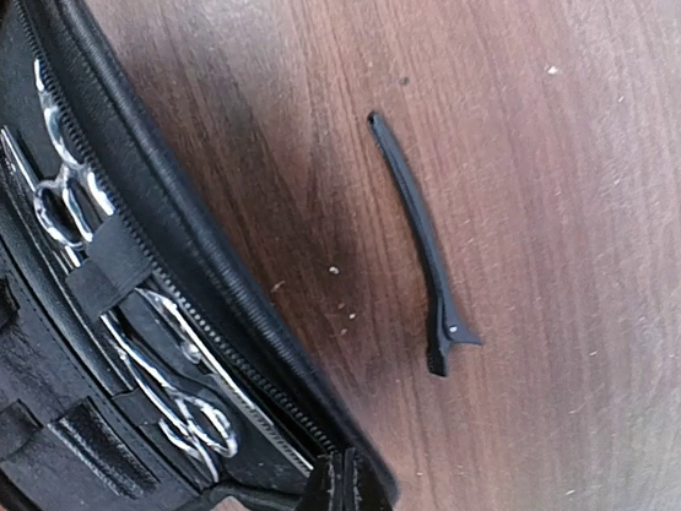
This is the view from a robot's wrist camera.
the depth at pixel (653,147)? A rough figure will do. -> approximately 0.20 m
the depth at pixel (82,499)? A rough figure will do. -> approximately 0.16 m
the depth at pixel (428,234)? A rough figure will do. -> approximately 0.18 m
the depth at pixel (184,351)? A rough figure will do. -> approximately 0.16 m
